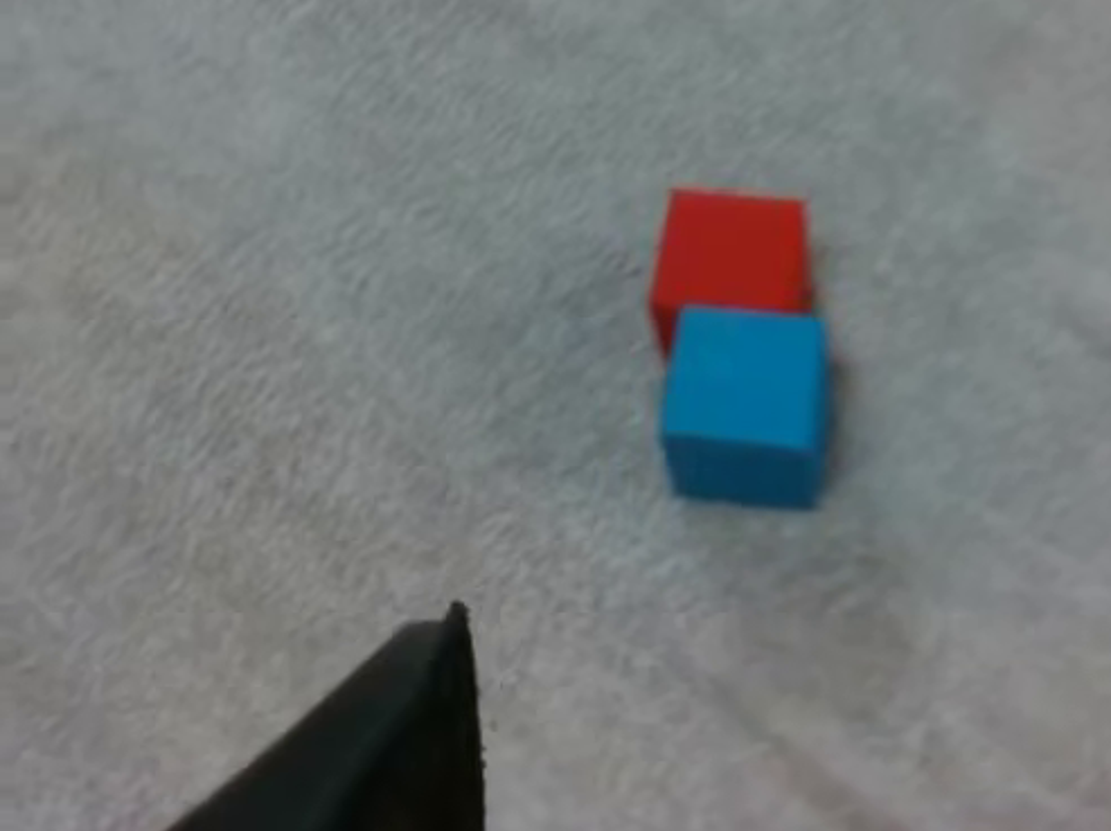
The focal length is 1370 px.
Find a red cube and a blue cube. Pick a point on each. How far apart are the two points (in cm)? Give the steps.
Red cube: at (731, 253), depth ≈ 35.3 cm
Blue cube: at (744, 404), depth ≈ 33.7 cm
Offset across the image ≈ 3.8 cm
Depth offset = 35.3 − 33.7 = 1.6 cm
Total distance = √(offset across the image² + depth offset²) = √(3.8² + 1.6²) = 4.1 cm
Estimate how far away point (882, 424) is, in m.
0.383
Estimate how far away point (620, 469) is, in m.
0.381
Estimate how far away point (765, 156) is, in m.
0.434
